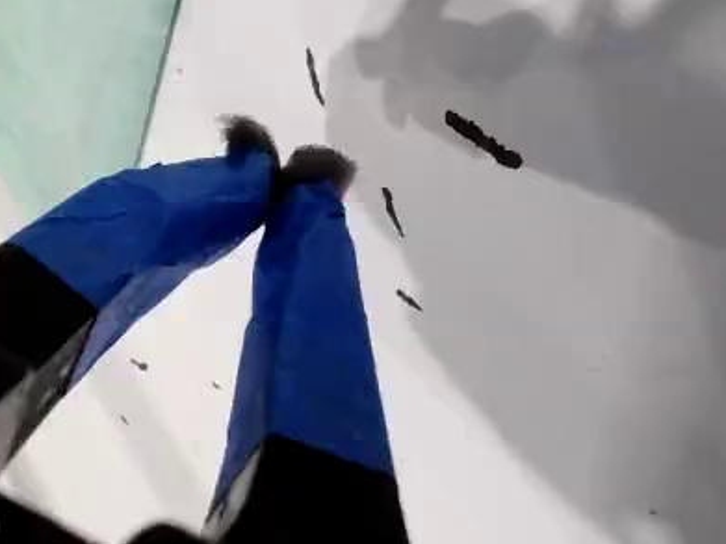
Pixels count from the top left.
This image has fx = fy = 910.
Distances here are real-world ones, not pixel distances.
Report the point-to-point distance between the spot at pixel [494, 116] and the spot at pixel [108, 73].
6.1 inches
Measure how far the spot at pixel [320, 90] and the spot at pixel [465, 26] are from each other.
1.8 inches
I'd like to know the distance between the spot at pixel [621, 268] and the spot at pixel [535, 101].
1.3 inches
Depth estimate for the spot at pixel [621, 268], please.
6.3 inches
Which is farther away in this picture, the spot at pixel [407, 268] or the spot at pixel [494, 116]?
The spot at pixel [407, 268]
